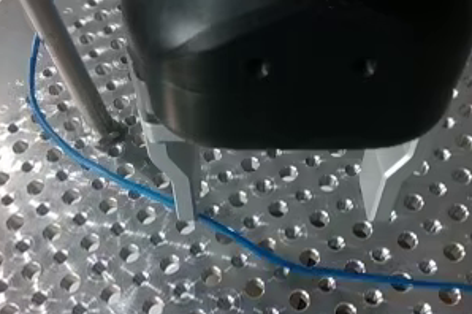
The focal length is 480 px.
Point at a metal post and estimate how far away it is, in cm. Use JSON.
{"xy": [34, 0], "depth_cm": 17.8}
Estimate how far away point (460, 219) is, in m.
0.223
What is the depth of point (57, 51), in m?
0.199
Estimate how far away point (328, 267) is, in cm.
21.3
